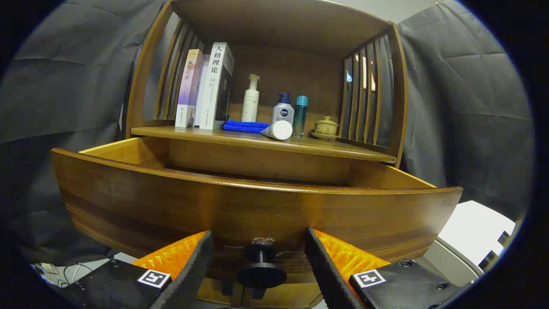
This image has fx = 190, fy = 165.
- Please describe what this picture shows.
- A robotic gripper is positioned at the dark knob of an open drawer in a wooden cabinet, with books, bottles and other small items on the shelf above.
- Let me know whether the small lidded cup at column 326, row 127 is farther from the camera than 30cm. Yes or no?
- Yes.
- Checking: how far is point column 181, row 181 from my camera right now?
- 12.0cm.
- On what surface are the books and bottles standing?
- They are standing on a wooden shelf.
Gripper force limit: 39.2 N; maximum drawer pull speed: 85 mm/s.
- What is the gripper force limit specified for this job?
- The gripper force limit is 39.2 N.
- Do you think the blue cloth at column 244, row 124 or the wooden drawer at column 247, row 214 is closer to the camera?
- The wooden drawer.
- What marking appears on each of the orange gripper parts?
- A black-and-white square marker
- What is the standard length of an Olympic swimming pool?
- 50 metres
